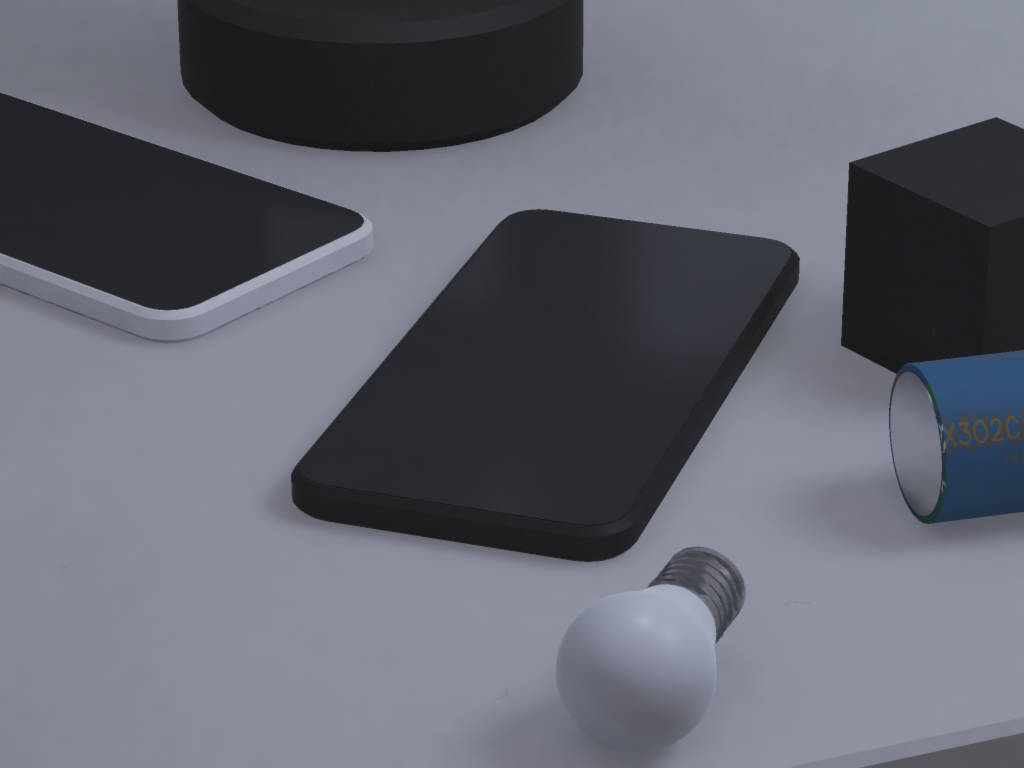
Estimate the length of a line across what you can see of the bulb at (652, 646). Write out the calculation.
Physical span ≈ 2.7 cm
Edge pixels: (574, 620), (715, 667)
Span in the image = √((715 - 574)² + (667 - 620)²) = 149 px
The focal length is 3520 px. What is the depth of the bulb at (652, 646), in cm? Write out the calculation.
Depth = focal length × physical span / span in the image = 3520 × 2.7 / 149 = 63.8 cm
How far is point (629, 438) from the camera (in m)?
0.740
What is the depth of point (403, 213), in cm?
86.8
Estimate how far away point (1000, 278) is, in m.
0.756
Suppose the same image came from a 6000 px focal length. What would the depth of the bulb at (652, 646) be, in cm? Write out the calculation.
Depth = focal length × physical span / span in the image = 6000 × 2.7 / 149 = 108.7 cm
